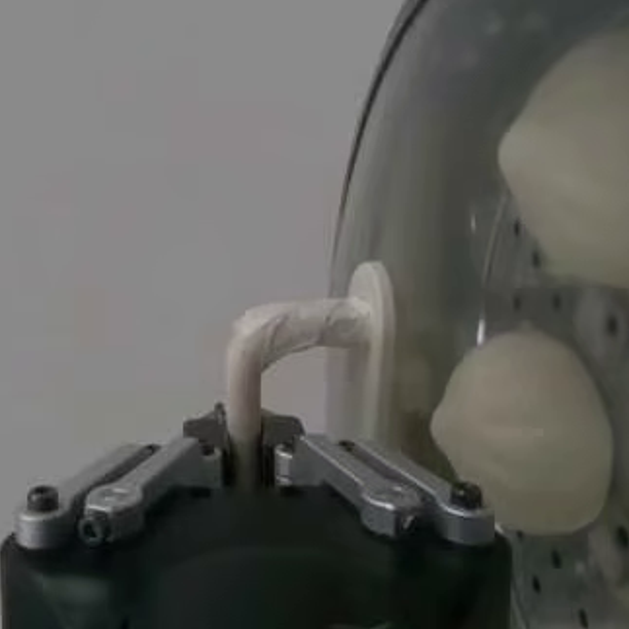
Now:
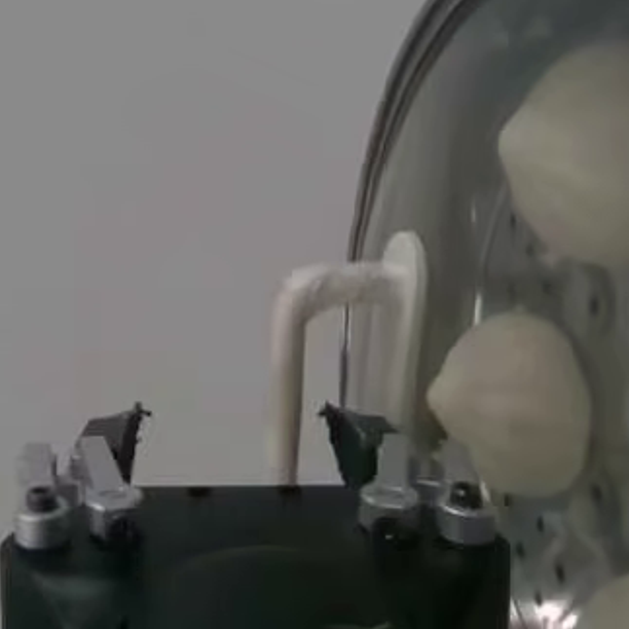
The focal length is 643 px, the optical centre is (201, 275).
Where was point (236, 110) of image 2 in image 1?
[219, 109]
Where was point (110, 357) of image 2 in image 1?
[98, 382]
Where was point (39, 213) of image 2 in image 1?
[15, 233]
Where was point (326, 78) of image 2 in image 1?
[314, 70]
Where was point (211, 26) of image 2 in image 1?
[188, 21]
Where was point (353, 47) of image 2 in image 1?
[342, 35]
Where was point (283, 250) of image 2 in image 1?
[277, 257]
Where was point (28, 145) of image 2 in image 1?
out of view
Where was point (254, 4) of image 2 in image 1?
out of view
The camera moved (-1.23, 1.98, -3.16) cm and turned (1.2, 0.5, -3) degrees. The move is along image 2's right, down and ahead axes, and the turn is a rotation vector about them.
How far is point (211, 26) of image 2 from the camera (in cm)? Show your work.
In image 1: (188, 21)
Lens distortion: small
With the camera's turn undone = (188, 21) rotated by (-1.2, -0.5, 3) degrees = (195, 36)
Parallax in x = 195 - 211 = -16 px
Pixels from centre = 195 - 201 = -6 px
Depth = (focal length * move right - pixels from centre * move ahead) / parallax = (643 * (-1.23) - (-6) * (-3.16)) / (-16) = (-790.89 - 18.96) / (-16) = -809.85 / (-16) = 50.6 cm
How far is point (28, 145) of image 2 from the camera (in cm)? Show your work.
In image 1: out of view, so can't triangulate
Depth by eye: about 48.6 cm
